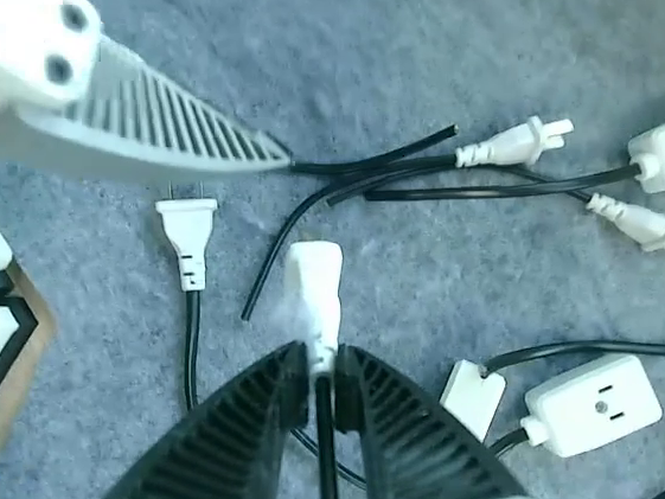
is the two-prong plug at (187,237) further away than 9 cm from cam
Yes.
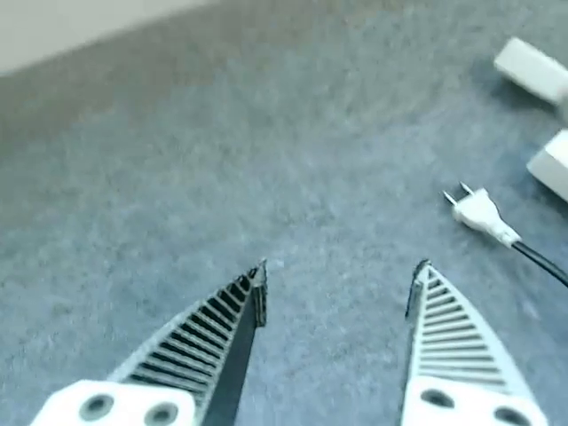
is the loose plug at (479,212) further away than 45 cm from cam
No.
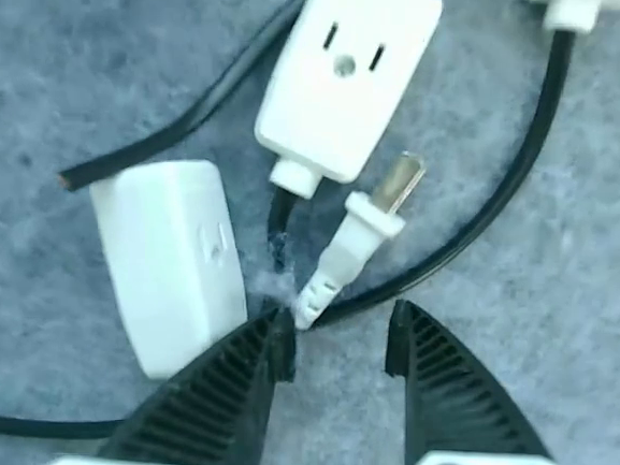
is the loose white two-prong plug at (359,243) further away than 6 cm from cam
Yes.
